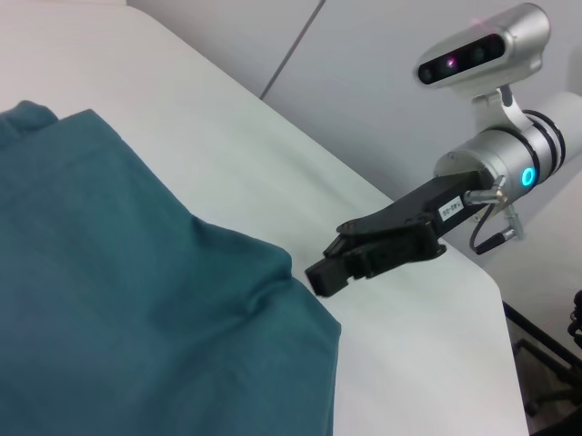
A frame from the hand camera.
Relative to the camera, point (499, 395) sits at a depth of 18.3 inches.
The nearer to the camera, of point (457, 130) and point (57, 302), is point (57, 302).
By my estimate, point (24, 74) is 16.7 inches from the camera.
The distance from the camera to point (18, 313) is 9.9 inches.
In the real scene, point (18, 313) and point (457, 130) are separated by 22.6 inches, point to point.
In terms of distance to the camera, between point (185, 282) and point (184, 183) the larger belongs to point (184, 183).
